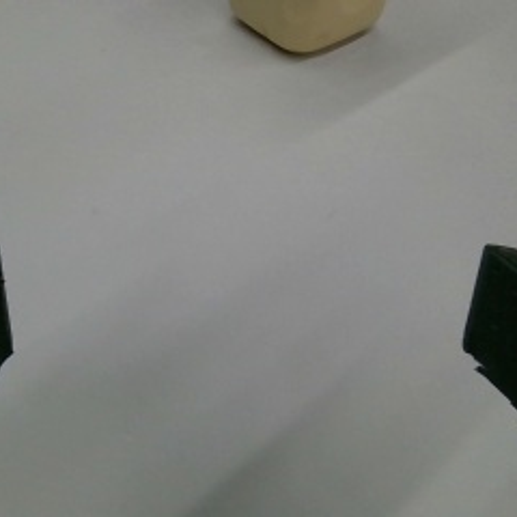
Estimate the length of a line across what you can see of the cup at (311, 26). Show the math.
Real size ≈ 7.8 cm
Edges: (248, 26), (371, 26)
Apparent size = 371 − 248 = 123 px
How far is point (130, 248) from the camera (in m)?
0.210
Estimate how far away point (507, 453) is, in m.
0.157
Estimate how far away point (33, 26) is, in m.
0.321
